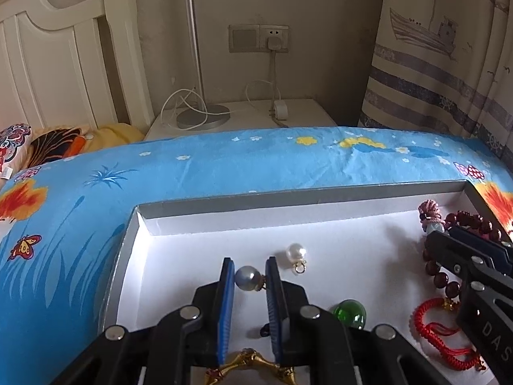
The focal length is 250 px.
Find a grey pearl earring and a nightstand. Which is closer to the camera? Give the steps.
Grey pearl earring: at (247, 277), depth ≈ 11.6 cm
Nightstand: at (239, 118), depth ≈ 63.9 cm
Compare the depths: 11.6 < 63.9
Closer: grey pearl earring
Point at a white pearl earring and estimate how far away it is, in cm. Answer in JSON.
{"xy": [297, 254], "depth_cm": 15.0}
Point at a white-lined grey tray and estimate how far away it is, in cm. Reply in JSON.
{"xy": [211, 218], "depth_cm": 16.7}
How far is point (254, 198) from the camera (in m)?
0.163
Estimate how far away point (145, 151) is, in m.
0.253
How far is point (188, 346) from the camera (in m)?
0.064
